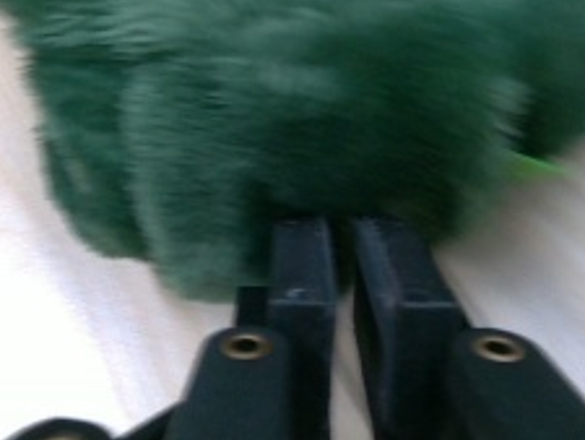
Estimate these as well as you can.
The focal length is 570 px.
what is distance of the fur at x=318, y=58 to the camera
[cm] Its depth is about 8.5 cm.
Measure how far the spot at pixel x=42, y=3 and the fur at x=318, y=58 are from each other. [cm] Close to 4.4 cm.
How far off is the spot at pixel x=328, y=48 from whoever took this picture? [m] About 0.085 m from the camera.
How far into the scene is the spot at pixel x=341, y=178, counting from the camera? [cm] The depth is 9.2 cm.
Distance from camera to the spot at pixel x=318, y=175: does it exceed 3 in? Yes.
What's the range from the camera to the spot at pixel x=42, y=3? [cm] About 8.7 cm from the camera.
